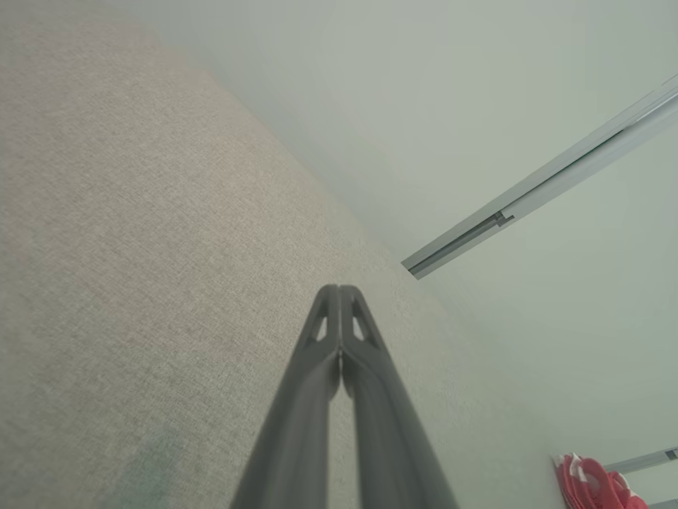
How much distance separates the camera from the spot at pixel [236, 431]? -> About 17.8 centimetres from the camera.
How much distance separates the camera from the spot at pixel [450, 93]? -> About 59.7 centimetres from the camera.
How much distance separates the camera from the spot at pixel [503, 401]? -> About 45.7 centimetres from the camera.
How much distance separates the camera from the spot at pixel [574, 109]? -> About 57.7 centimetres from the camera.
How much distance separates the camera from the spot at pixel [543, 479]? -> About 41.5 centimetres from the camera.
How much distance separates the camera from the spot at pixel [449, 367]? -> About 38.7 centimetres from the camera.
